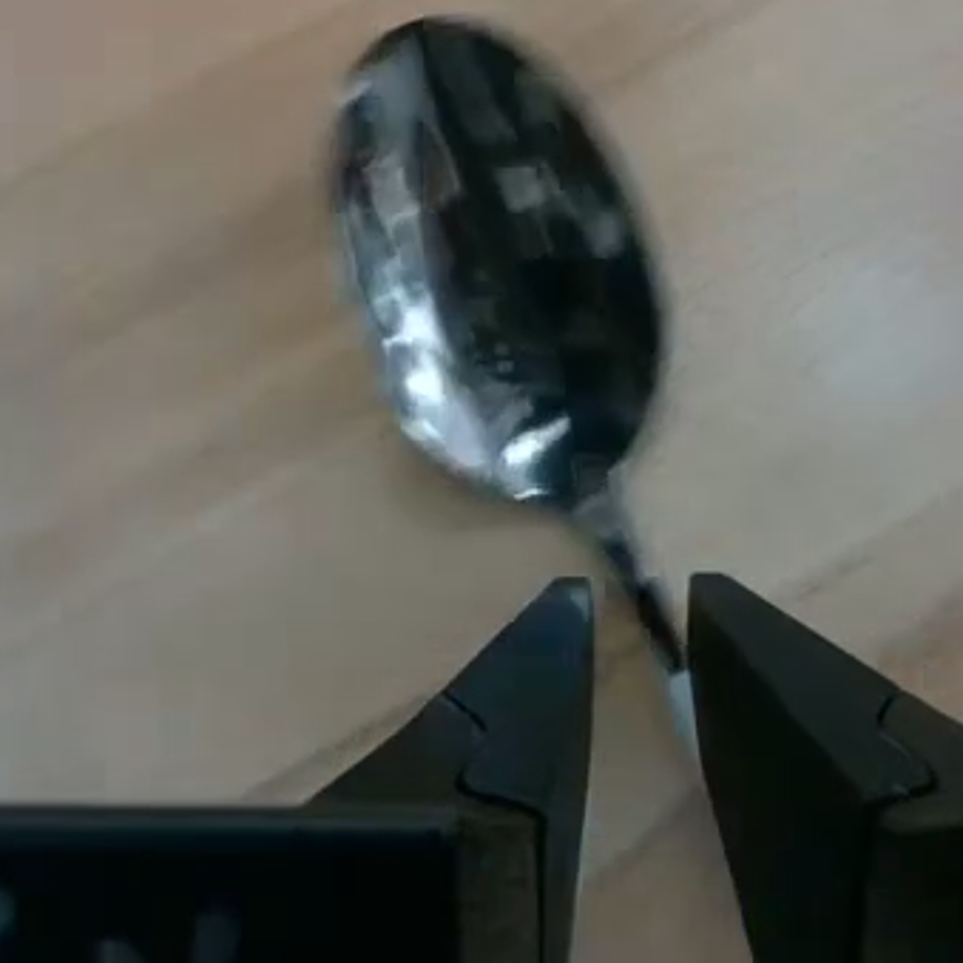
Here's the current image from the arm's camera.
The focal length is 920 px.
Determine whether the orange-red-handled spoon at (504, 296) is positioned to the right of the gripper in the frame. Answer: Nope.
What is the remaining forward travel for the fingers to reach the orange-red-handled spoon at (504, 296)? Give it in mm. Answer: 14
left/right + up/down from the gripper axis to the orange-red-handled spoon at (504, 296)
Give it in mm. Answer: 18 to the left, 36 up
